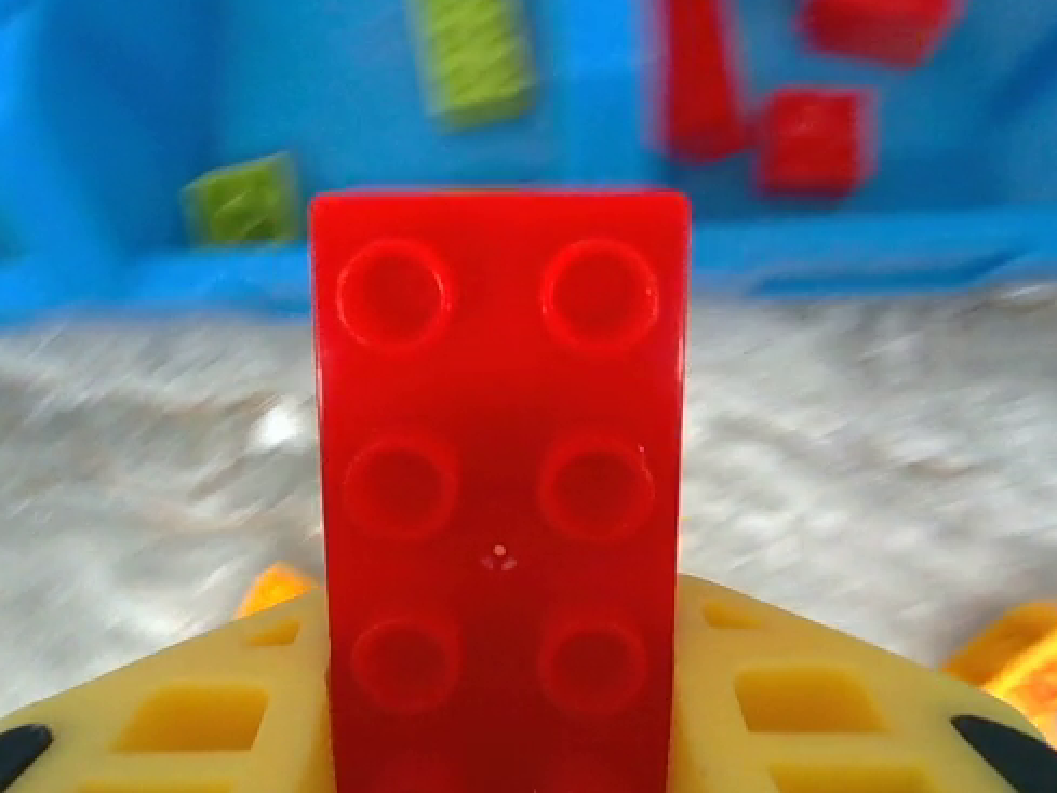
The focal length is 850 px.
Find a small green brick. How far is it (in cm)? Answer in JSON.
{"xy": [247, 202], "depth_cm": 28.7}
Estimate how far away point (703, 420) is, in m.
0.280
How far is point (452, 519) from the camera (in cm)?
7.1
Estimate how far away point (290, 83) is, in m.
0.320
